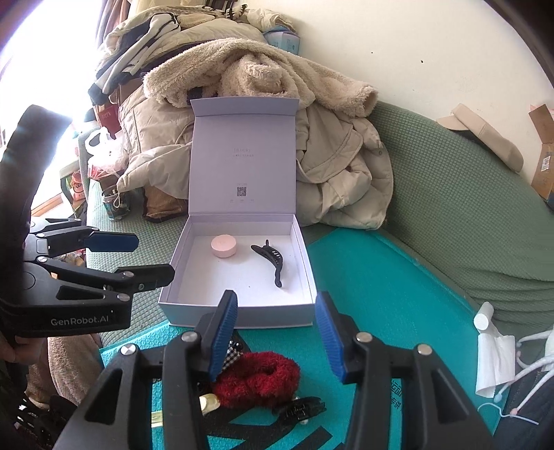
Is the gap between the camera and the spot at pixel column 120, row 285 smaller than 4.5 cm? No.
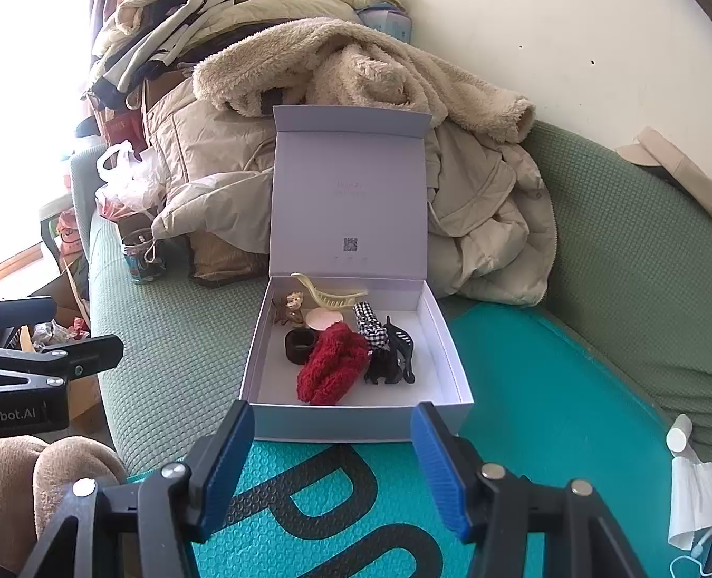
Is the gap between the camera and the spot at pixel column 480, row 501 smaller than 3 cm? No.
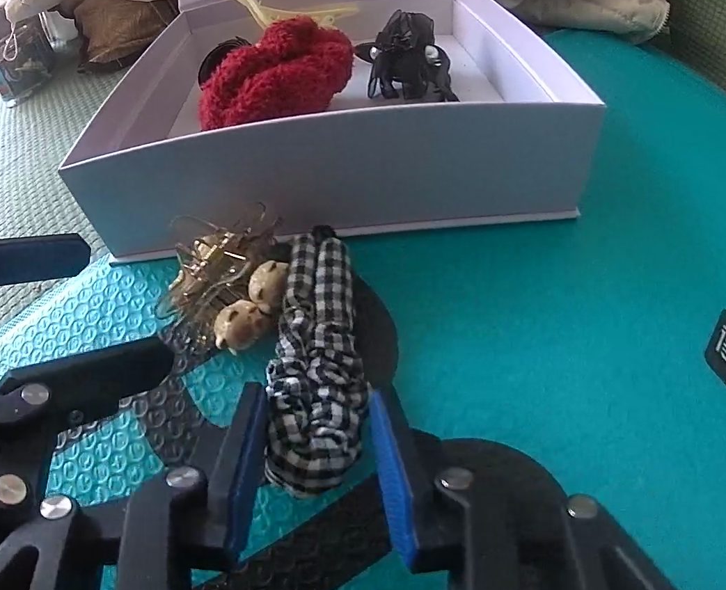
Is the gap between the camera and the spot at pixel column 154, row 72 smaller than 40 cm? Yes.
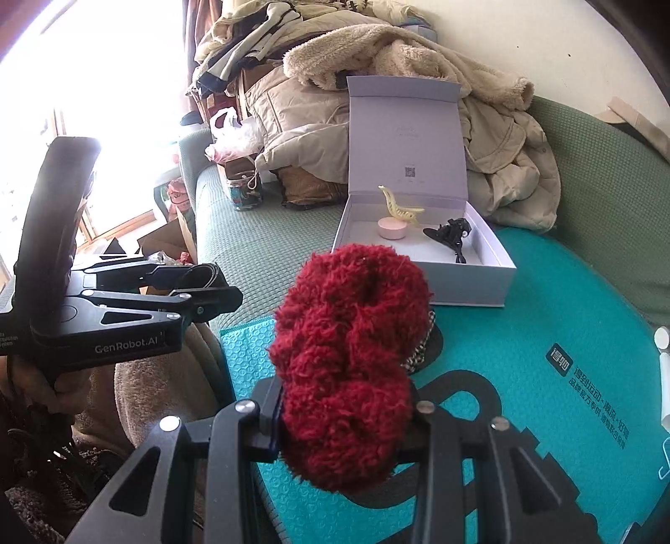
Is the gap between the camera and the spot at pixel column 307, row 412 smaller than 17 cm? Yes.
